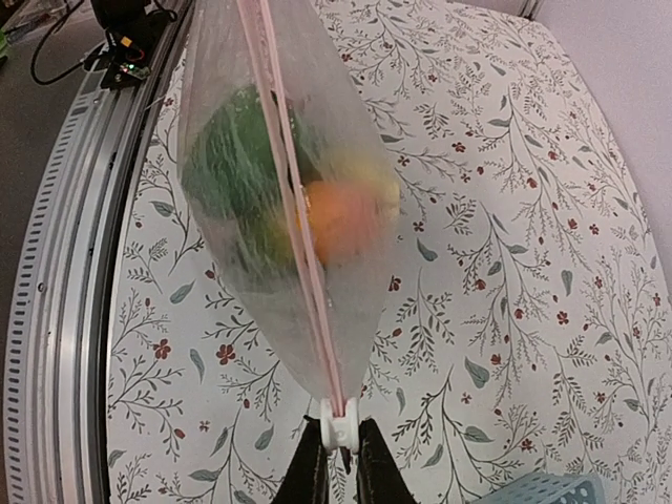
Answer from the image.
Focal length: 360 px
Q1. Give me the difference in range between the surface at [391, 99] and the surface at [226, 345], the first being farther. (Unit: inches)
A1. 5.1

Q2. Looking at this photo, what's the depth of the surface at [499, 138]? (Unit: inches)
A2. 16.7

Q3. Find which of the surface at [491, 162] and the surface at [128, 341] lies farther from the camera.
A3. surface at [491, 162]

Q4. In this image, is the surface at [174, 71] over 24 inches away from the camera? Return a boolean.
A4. False

